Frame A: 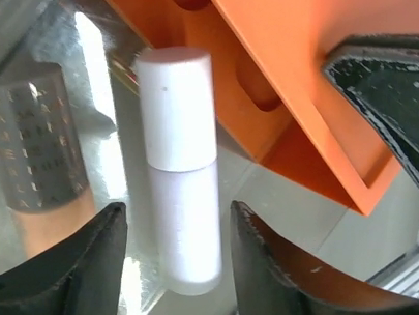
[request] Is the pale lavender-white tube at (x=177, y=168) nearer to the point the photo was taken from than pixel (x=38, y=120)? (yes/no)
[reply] No
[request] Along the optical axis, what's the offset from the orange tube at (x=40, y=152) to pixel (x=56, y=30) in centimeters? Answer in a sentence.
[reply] It's 8.4 centimeters farther away.
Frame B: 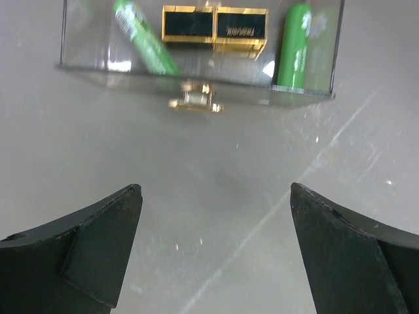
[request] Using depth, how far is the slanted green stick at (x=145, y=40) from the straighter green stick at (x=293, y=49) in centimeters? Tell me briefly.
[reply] Somewhere around 10.9 centimeters.
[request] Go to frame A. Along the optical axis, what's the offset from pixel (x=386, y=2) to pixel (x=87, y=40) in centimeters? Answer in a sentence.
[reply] It's 7.0 centimeters deeper.
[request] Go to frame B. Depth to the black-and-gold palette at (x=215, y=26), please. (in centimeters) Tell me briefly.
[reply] Roughly 18.0 centimeters from the viewpoint.
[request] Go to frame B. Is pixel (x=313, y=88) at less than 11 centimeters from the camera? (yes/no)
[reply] No
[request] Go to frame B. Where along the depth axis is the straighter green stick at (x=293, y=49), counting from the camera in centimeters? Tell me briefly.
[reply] 18.7 centimeters or so.
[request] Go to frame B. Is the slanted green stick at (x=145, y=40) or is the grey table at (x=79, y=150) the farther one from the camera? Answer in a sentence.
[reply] The grey table, it's more distant.
